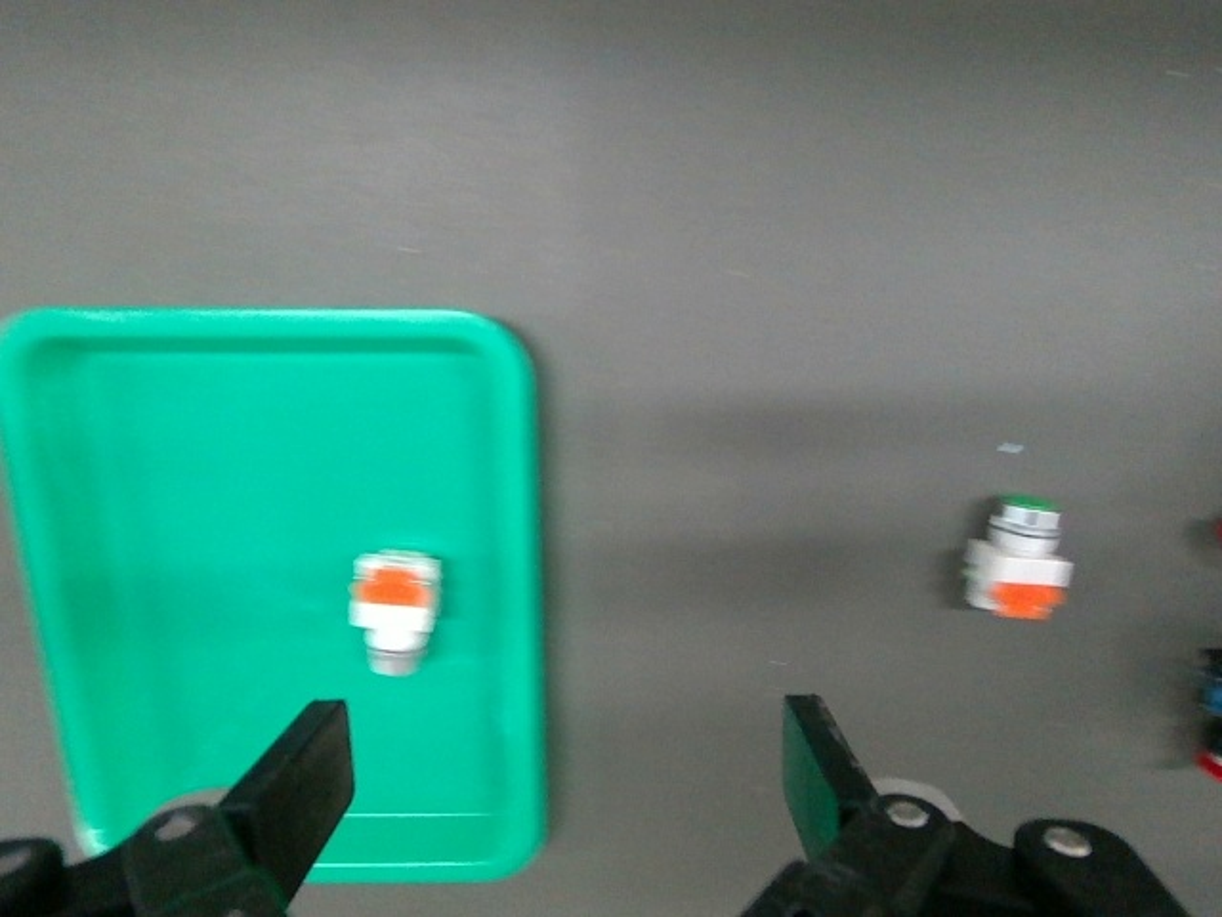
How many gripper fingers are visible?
Two fingers
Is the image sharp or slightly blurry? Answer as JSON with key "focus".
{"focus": "slightly blurry"}
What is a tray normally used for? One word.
Holding
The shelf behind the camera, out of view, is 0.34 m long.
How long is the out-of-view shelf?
0.34 m
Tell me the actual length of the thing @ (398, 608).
Around 6.7 centimeters long.
